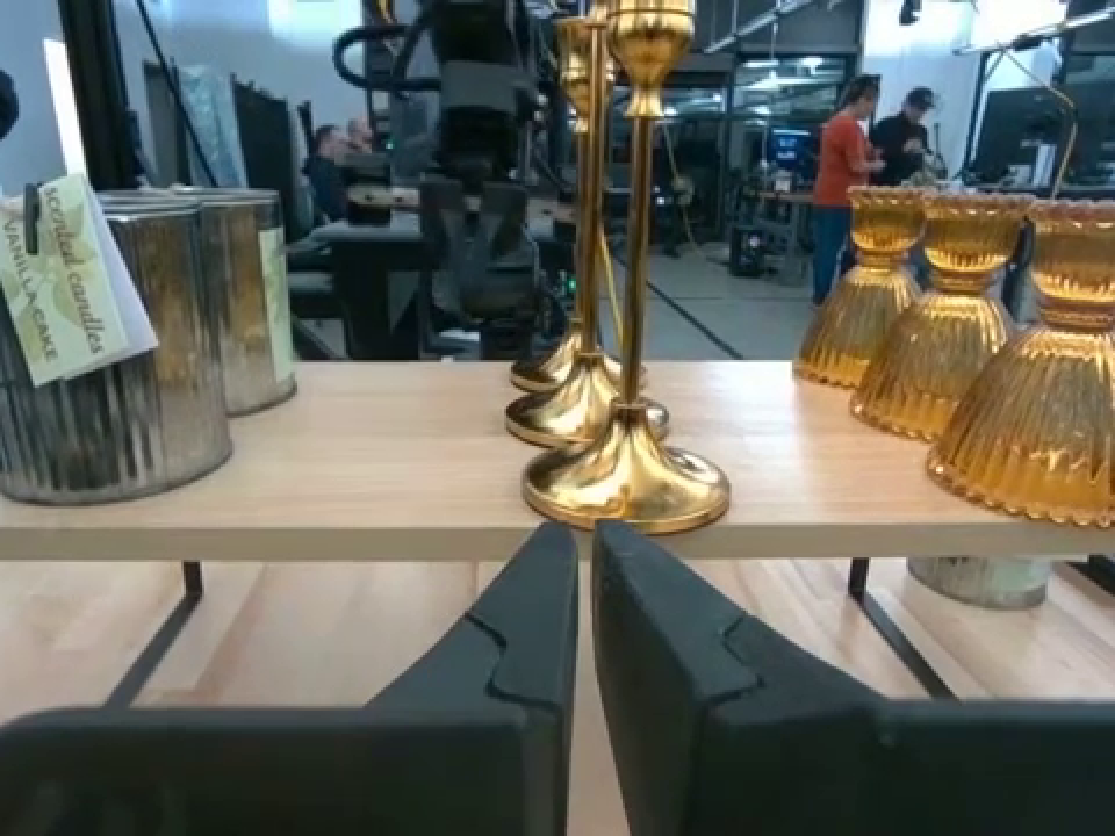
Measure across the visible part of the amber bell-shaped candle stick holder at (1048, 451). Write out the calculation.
Actual span ≈ 9.6 cm
Edge pixels: (1050, 519), (1067, 204)
Span in the image = sqrt((1067 - 1050)^2 + (519 - 204)^2) = 315 px
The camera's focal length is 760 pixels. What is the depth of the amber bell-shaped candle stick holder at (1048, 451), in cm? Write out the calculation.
Depth = focal length * actual span / span in the image = 760 * 9.6 / 315 = 23.2 cm
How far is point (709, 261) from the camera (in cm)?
603.2
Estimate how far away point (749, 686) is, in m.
0.06
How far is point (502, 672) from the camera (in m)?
0.06
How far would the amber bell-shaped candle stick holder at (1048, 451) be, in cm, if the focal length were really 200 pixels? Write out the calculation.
Depth = focal length * actual span / span in the image = 200 * 9.6 / 315 = 6.1 cm
